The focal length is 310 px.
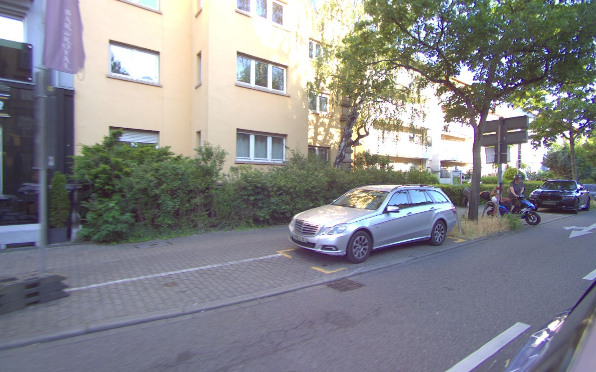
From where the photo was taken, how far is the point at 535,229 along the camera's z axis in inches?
402

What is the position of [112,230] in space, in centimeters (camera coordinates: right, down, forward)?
(-439, 113, 744)

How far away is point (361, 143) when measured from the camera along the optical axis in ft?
81.2

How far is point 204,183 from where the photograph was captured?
9.01 metres

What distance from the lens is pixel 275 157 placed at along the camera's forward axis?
44.9ft

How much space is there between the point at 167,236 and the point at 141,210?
1020mm

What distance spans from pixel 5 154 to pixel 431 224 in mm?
12629

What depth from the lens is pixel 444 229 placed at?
7.85 meters

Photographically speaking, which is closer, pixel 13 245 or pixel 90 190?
pixel 13 245

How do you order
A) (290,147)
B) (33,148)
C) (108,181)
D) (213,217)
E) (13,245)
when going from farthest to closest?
(290,147)
(33,148)
(213,217)
(108,181)
(13,245)

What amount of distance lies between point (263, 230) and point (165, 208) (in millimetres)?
2793

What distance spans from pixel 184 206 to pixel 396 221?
18.8ft

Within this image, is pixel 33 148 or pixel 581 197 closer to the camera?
pixel 33 148

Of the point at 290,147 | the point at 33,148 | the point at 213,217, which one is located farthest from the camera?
the point at 290,147

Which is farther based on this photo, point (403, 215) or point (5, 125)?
point (5, 125)

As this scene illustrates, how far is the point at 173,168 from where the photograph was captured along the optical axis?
27.7 ft

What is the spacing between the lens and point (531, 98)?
18956mm

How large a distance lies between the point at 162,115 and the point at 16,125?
4492 millimetres

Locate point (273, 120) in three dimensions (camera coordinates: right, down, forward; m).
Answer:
(-0.91, -2.59, 13.35)

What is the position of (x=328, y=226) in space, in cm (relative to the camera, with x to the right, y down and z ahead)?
(69, 85, 614)

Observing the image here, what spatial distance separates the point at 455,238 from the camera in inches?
330

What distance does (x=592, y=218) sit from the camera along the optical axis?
12.9 meters

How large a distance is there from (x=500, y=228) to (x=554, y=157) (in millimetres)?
34374
